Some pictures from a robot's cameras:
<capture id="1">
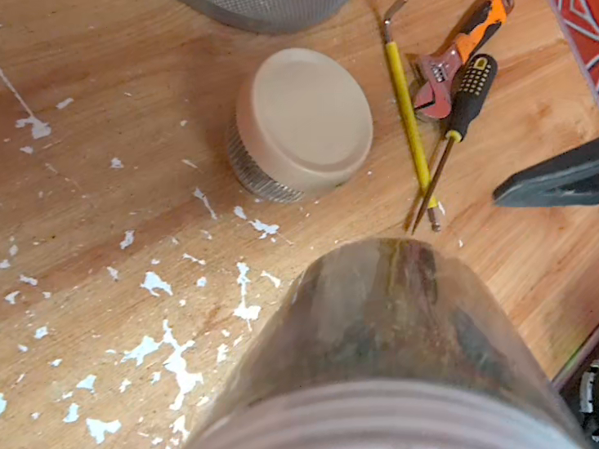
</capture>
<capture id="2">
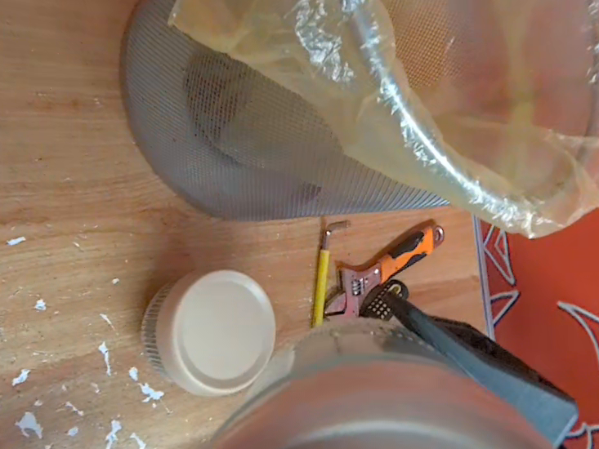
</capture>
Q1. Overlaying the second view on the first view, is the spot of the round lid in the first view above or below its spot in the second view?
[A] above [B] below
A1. A

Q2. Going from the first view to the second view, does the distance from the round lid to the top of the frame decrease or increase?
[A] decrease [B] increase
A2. B

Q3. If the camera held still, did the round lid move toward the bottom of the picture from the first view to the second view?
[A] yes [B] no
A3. A

